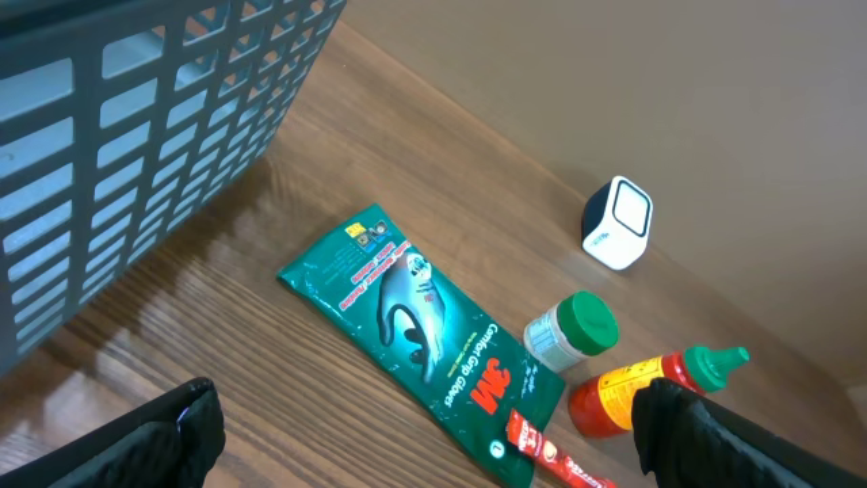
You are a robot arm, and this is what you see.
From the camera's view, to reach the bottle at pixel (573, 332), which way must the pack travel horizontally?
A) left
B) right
B
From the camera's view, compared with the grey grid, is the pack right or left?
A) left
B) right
B
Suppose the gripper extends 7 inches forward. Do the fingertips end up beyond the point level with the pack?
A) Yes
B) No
B
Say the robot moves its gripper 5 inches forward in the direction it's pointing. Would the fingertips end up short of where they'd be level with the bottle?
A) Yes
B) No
A
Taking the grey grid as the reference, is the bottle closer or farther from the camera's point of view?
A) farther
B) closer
A
